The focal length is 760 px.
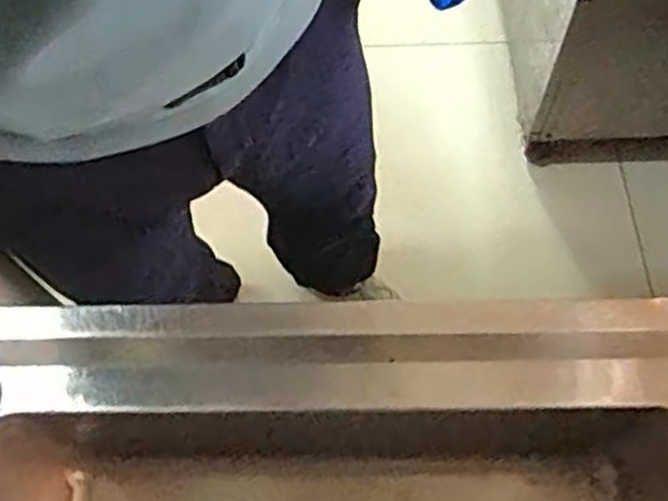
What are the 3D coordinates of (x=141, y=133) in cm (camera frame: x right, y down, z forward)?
(-12.5, -7.8, 48.9)

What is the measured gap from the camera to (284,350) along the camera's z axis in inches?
21.07

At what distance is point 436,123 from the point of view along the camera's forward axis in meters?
1.549

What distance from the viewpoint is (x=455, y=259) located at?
1.388 meters

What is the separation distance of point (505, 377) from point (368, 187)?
1.446 ft

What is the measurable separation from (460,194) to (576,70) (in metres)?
0.364

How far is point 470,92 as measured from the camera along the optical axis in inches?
63.01

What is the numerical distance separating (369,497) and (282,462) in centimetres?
8.0

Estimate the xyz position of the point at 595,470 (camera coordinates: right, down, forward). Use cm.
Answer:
(21.1, 17.1, 66.0)

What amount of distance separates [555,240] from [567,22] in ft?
1.580

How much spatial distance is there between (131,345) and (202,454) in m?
0.203

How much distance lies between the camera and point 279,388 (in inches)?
20.75

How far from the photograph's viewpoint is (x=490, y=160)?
60.03 inches

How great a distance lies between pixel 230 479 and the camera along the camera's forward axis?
69.7 centimetres

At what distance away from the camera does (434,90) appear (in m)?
1.596

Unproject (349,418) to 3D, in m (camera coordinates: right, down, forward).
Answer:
(0.013, 0.140, 0.702)

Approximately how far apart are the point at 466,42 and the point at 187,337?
4.229 ft

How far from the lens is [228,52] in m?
0.439

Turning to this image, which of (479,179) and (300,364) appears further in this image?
(479,179)
